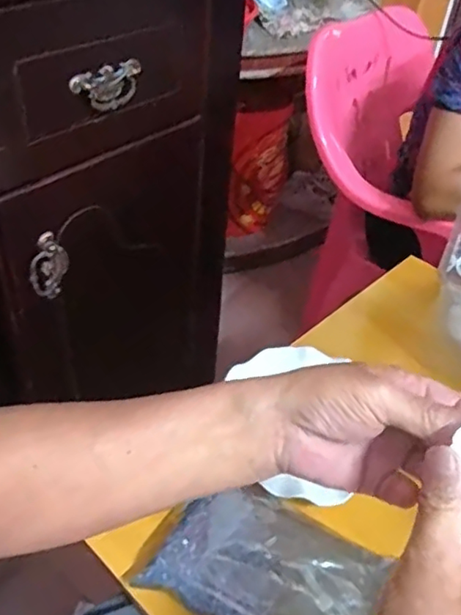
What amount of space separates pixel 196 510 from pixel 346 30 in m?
0.97

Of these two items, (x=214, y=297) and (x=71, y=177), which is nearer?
(x=71, y=177)

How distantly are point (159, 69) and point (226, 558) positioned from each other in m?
0.51

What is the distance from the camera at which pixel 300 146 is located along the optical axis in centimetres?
162.4

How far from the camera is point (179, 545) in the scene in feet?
1.62

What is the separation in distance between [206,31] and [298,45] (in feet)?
2.12

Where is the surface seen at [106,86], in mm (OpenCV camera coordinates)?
(-129, -230, 610)

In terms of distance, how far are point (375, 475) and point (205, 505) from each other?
0.21 meters

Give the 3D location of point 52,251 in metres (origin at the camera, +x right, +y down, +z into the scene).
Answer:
(-0.201, -0.064, 0.668)

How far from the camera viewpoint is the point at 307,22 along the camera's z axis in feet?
4.34

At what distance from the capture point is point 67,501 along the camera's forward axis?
343mm

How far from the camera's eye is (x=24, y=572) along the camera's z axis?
3.240 ft

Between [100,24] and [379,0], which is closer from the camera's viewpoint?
[100,24]

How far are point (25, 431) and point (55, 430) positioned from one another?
1.7 cm

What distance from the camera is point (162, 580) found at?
47.0 cm

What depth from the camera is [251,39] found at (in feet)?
4.26

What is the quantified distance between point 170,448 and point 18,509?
0.296 ft

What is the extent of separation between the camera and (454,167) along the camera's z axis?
87.3 centimetres

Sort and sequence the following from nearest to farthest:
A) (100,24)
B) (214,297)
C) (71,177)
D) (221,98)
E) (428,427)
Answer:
(428,427), (100,24), (71,177), (221,98), (214,297)

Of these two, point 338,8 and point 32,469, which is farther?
point 338,8

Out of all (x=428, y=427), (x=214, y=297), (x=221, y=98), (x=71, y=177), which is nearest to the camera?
(x=428, y=427)

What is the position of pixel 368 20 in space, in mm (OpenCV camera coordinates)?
(275, -574, 1160)

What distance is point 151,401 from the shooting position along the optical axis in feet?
1.20
